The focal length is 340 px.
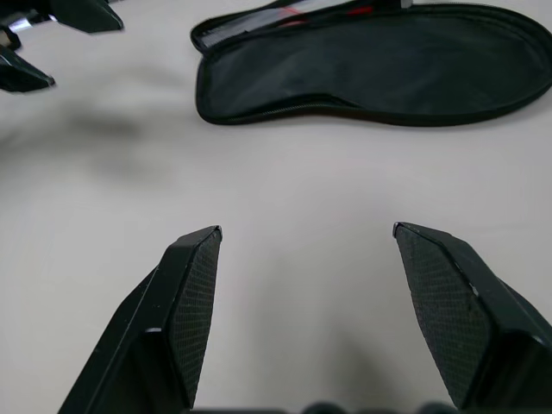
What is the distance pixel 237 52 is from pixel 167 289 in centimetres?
29.5

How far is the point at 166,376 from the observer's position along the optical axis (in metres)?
0.064

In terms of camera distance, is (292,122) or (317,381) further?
(292,122)

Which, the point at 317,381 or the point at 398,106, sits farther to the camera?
the point at 398,106

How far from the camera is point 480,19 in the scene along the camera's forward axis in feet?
0.913

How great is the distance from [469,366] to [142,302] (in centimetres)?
6.4

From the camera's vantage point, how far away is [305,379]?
0.418 feet

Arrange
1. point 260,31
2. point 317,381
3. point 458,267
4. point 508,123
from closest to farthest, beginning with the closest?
point 458,267 → point 317,381 → point 508,123 → point 260,31

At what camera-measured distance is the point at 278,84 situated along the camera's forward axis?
0.870ft

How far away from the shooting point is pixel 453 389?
71mm

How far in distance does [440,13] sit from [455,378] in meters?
0.322

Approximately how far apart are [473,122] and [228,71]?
19.7cm

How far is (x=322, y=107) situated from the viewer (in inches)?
9.50

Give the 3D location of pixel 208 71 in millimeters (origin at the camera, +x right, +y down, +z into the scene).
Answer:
(-56, -122, 303)

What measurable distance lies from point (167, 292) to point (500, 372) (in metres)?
0.063

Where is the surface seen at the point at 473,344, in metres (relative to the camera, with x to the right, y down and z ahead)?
(0.039, 0.026, 0.064)

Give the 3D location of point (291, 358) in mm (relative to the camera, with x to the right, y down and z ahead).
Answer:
(8, 59, 132)

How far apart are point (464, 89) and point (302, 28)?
0.163 metres

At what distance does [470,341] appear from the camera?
0.065 metres

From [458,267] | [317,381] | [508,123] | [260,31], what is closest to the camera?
[458,267]

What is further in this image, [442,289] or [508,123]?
[508,123]

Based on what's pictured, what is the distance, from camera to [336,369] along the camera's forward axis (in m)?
0.127

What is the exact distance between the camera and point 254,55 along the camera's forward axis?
1.008 feet
